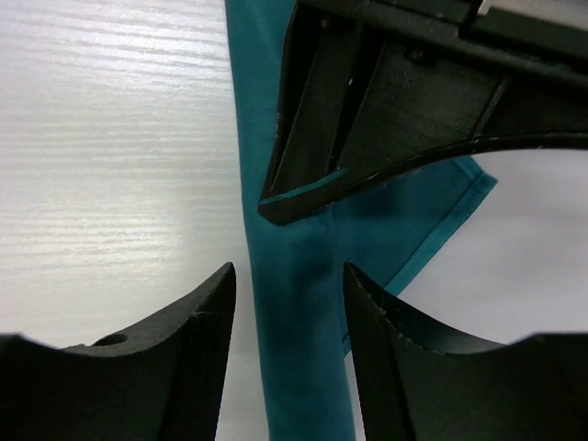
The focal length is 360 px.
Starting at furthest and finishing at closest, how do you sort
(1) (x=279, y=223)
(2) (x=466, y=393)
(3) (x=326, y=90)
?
(1) (x=279, y=223) → (3) (x=326, y=90) → (2) (x=466, y=393)

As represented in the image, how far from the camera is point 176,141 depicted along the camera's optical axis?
0.505 ft

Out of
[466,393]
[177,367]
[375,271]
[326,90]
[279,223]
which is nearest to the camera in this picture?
[466,393]

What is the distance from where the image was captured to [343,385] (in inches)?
6.47

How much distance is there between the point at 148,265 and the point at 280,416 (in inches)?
3.55

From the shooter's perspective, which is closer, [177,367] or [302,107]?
[177,367]

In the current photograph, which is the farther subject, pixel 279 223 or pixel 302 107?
pixel 279 223

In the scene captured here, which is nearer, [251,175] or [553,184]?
[251,175]

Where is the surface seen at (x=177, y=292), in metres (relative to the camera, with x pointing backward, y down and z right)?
(-0.164, 0.033, -0.052)

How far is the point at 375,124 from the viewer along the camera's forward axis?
0.109m

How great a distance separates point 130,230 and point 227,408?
0.099 m

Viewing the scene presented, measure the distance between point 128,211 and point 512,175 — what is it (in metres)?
0.189

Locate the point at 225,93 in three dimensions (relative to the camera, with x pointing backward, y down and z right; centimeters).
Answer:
(-15.4, -5.5, -2.9)

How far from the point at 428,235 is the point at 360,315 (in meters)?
0.086

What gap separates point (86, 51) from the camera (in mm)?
143

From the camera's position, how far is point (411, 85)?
9.9 cm

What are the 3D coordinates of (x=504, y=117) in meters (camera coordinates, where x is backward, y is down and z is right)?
(-0.085, -0.025, 0.051)

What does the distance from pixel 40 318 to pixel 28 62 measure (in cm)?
10.6

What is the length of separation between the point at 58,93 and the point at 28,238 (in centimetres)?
6.1

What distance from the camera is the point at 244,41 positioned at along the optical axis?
0.149 m

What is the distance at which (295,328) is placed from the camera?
15.3cm

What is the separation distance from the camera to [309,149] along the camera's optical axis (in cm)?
12.6

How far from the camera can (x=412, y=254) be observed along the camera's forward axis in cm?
18.0
